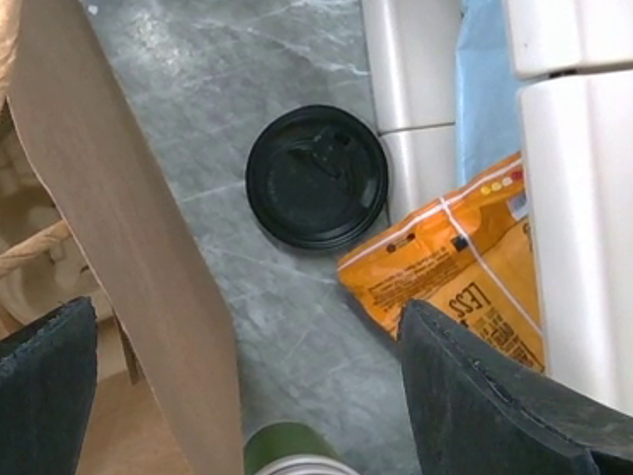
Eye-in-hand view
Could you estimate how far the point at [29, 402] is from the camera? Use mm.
approx. 104 millimetres

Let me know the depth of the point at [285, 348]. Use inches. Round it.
approx. 18 inches

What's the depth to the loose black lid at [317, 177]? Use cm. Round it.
approx. 44 centimetres

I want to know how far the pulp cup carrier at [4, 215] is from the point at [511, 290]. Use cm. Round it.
approx. 32 centimetres

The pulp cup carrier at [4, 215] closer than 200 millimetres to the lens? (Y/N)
N

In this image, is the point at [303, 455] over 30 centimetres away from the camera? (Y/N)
Y

